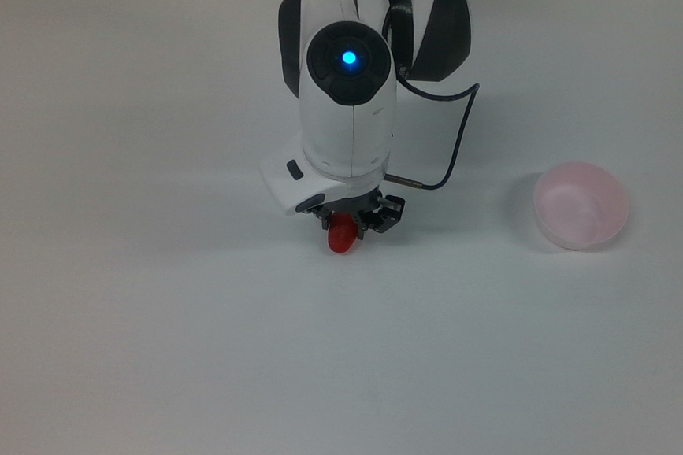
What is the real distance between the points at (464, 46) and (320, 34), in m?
0.154
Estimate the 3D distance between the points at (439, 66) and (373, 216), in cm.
24.2
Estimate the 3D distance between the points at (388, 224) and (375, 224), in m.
0.029
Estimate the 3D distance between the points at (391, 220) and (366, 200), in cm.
6.4
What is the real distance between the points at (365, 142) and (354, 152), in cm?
1.8
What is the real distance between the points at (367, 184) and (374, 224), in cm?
15.4
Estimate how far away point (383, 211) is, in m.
0.810
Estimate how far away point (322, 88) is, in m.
0.560
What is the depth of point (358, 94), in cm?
56.2
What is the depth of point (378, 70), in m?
0.565
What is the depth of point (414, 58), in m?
0.649
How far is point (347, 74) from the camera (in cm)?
56.0
